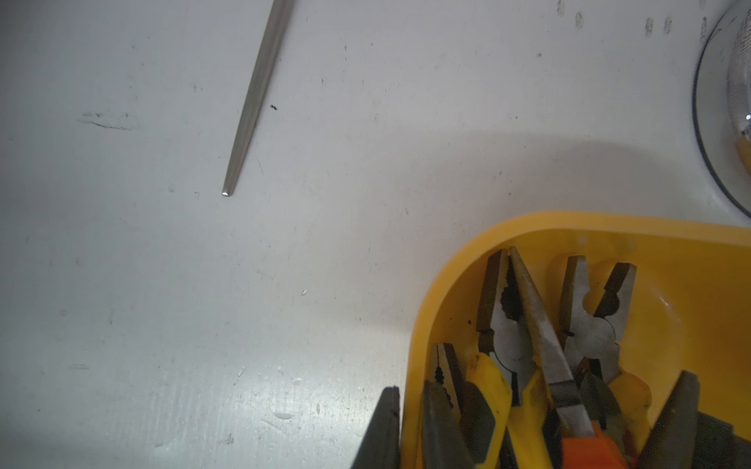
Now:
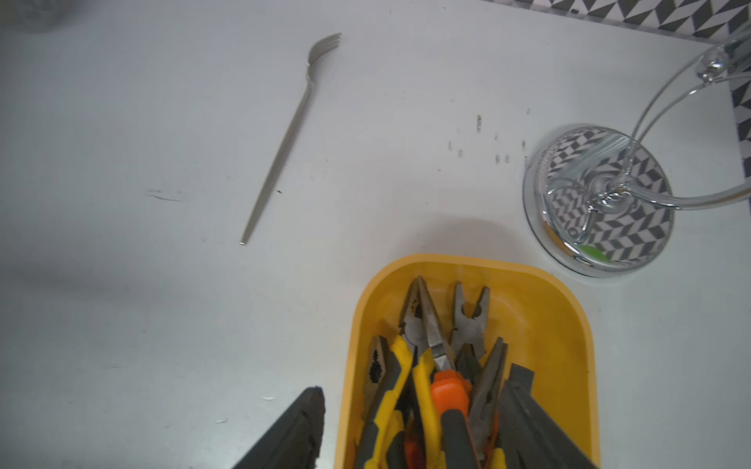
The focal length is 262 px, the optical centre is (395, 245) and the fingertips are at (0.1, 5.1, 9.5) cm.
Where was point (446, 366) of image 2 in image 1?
[587, 427]
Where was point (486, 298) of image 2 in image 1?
[629, 283]
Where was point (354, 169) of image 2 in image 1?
[393, 61]
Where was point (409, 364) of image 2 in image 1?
[507, 409]
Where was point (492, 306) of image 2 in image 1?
[634, 294]
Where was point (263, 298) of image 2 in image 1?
[263, 276]
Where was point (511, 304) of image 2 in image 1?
[658, 285]
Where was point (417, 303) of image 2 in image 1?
[511, 295]
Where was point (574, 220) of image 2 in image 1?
out of view
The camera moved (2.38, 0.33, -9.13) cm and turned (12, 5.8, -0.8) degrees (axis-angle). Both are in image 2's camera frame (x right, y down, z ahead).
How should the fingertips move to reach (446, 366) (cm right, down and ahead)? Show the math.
In image 1: (587, 427)
Lens distortion: small
Corrected for the turn = (587, 427) rotated by (-12, -5.8, 0.8) degrees = (577, 508)
Disparity in y = 508 - 366 = 142 px
Pixels from centre = 508 - 245 = 263 px
Depth = (focal length * move down - pixels from centre * move ahead) / disparity = (262 * 0.33 - 263 * (-9.13)) / 142 = (86.46 - (-2401.19)) / 142 = 2487.65 / 142 = 17.5 cm
Right of the camera: about 3.4 cm
Down from the camera: about 7.5 cm
Offset = (right, down, depth) - fingertips = (3.4, 7.5, 17.5) - (0.1, 5.1, 9.5) = (3.3, 2.4, 8.0) cm
Is that point where the fingertips would close? no
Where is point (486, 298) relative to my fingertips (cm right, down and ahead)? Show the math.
In image 1: (629, 283)
Lens distortion: small
Corrected for the turn = (629, 283) rotated by (-12, -5.8, 0.8) degrees = (595, 339)
Disparity in x = 595 - 486 = 109 px
Pixels from centre = 595 - 395 = 200 px
Depth = (focal length * move right - pixels from centre * move ahead) / disparity = (262 * 2.38 - 200 * (-9.13)) / 109 = (623.56 - (-1826)) / 109 = 2449.56 / 109 = 22.5 cm
Right of the camera: about 7.8 cm
Down from the camera: about 4.2 cm
Offset = (right, down, depth) - fingertips = (7.8, 4.2, 22.5) - (0.1, 5.1, 9.5) = (7.7, -0.9, 13.0) cm
Is that point where the fingertips would close? no
